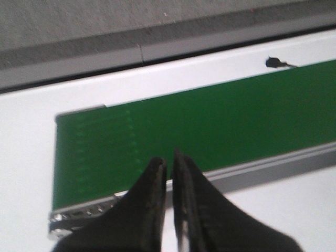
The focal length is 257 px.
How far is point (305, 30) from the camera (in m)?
0.635
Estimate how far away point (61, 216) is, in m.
0.299
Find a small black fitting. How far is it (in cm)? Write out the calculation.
Location: (273, 63)
Opposite edges: (266, 61), (296, 64)
Apparent size = sqrt((296 - 266)^2 + (64 - 61)^2) = 30 px
True size ≈ 6.6 cm
Distance from the camera = focal length * true size / apparent size = 257 * 6.6 / 30 = 56.5 cm
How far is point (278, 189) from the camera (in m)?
0.376
